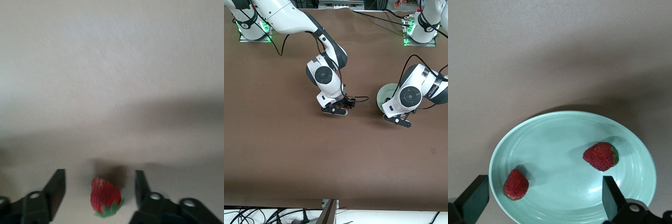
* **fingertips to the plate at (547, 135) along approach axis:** 6.8 cm
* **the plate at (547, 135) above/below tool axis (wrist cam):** up by 2.2 cm
